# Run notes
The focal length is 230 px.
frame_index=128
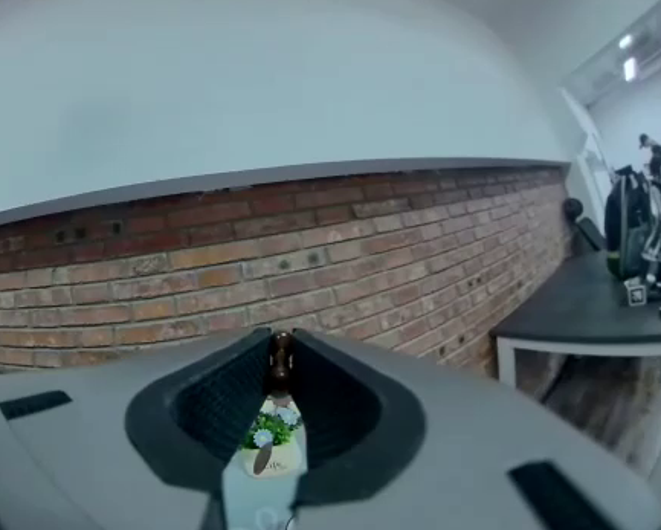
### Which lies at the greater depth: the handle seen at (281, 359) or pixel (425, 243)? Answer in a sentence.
When the handle seen at (281, 359) and pixel (425, 243) are compared by camera distance, the farther is pixel (425, 243).

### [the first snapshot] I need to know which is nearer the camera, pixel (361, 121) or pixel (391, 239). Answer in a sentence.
Of pixel (361, 121) and pixel (391, 239), the one in front from the camera's view is pixel (361, 121).

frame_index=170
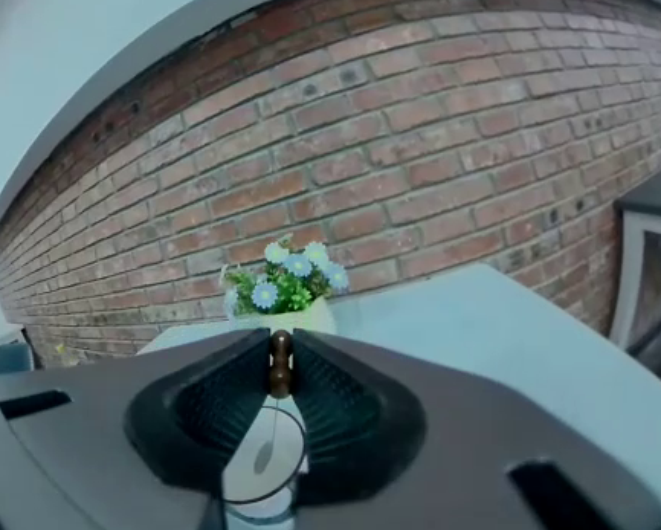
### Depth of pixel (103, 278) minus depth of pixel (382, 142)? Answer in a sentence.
Depth-wise, pixel (103, 278) exceeds pixel (382, 142) by 12.6 centimeters.

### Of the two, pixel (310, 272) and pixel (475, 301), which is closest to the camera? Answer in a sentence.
Of pixel (310, 272) and pixel (475, 301), the shallower in depth is pixel (310, 272).

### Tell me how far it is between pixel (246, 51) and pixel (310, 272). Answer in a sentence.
The real-world distance between pixel (246, 51) and pixel (310, 272) is approximately 49.6 centimeters.

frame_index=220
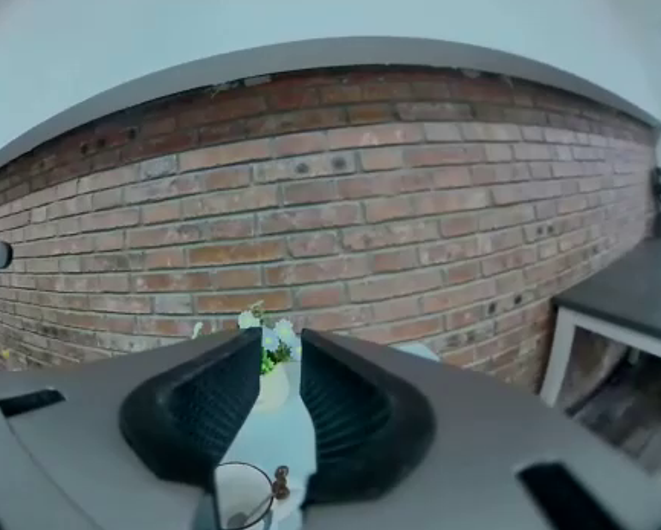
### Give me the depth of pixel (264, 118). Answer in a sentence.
The range from the camera to pixel (264, 118) is 44.8 centimeters.

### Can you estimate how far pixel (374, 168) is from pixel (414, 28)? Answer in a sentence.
Measured point to point, pixel (414, 28) and pixel (374, 168) are 32.5 centimeters apart.

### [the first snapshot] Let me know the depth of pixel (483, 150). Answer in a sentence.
The range from the camera to pixel (483, 150) is 81.2 centimeters.

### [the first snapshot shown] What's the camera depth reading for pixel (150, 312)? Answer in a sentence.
The camera is separated from pixel (150, 312) by 47.6 centimeters.

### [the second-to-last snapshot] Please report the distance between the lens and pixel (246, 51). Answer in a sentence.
From the lens, pixel (246, 51) is about 34.6 centimeters away.

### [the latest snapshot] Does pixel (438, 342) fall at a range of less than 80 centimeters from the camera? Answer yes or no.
yes

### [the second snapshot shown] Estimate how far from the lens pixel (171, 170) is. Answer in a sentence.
The camera's distance to pixel (171, 170) comes out to 43.3 centimeters.

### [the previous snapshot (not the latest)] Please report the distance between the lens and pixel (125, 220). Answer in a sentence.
The distance from the camera to pixel (125, 220) is 47.5 centimeters.

